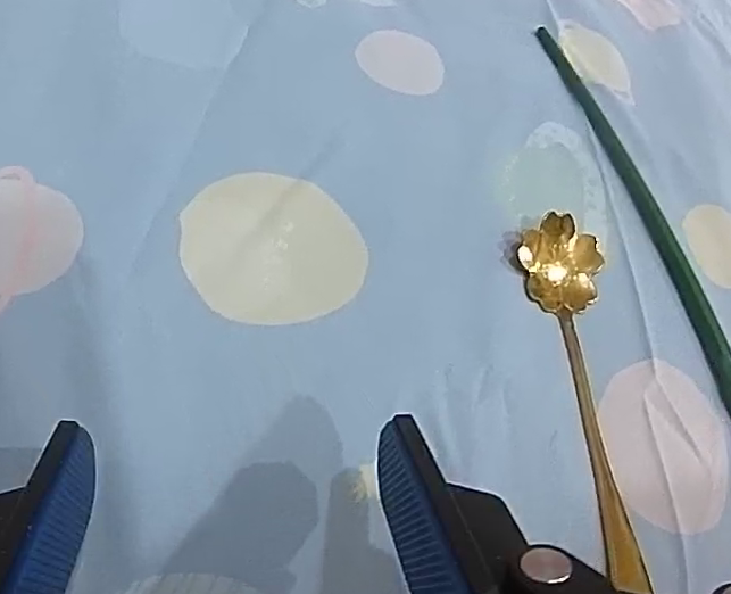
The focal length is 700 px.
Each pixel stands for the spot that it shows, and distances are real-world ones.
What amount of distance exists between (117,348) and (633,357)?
0.133 m

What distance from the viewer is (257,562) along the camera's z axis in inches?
5.04

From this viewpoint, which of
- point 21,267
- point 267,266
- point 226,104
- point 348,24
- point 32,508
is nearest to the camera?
point 32,508

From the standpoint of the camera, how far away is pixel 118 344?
142 mm

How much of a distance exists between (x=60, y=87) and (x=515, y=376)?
14.4 cm

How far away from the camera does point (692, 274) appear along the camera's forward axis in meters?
0.206

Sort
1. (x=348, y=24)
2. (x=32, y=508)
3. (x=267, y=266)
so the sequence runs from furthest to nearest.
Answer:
(x=348, y=24)
(x=267, y=266)
(x=32, y=508)

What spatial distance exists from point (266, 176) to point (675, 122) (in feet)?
0.557

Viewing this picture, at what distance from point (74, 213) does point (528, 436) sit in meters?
0.120

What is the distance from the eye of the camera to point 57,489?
0.305 feet

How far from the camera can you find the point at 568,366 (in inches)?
6.90

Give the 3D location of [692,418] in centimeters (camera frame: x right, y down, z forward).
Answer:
(9.2, 3.4, 17.8)

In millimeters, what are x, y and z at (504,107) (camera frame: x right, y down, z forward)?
(47, -61, 223)

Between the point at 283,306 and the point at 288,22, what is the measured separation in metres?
0.107

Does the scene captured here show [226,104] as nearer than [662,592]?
No

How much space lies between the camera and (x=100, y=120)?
0.173 meters

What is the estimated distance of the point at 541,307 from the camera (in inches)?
7.17

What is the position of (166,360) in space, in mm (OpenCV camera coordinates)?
(-42, 14, 144)

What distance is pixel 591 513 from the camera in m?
0.154

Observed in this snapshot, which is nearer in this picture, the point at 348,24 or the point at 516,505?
the point at 516,505

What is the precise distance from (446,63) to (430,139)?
0.040 meters

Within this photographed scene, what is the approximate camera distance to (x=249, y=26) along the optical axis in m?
0.209
